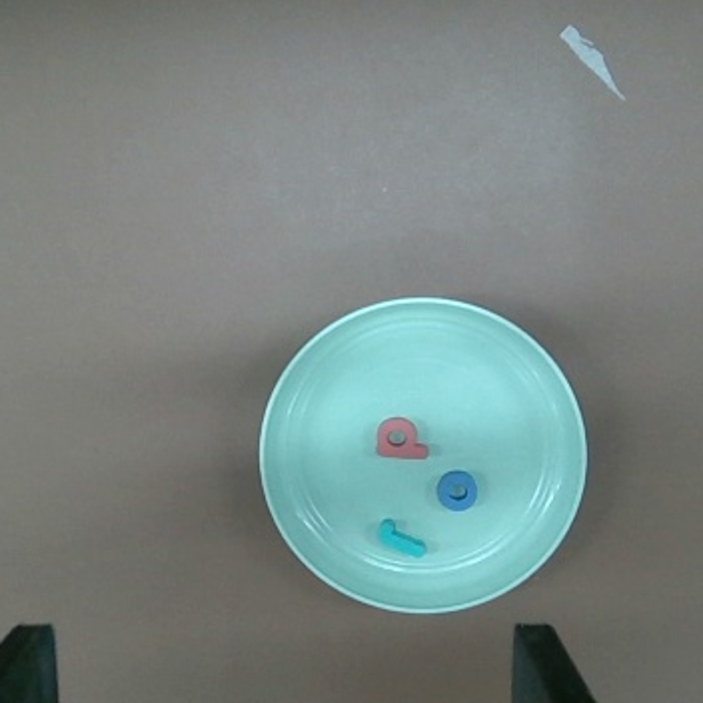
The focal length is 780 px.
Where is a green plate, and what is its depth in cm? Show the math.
Position in the image: (442, 364)
Endpoints: (260, 455), (586, 455)
Size in the image = 586 − 260 = 326 px
Real size ≈ 19.8 cm
Distance from the camera = focal length × real size ÷ size in the image = 780 × 19.8 ÷ 326 = 47.4 cm
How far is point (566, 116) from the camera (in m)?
0.46
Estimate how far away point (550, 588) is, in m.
0.50
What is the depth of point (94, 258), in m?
0.49
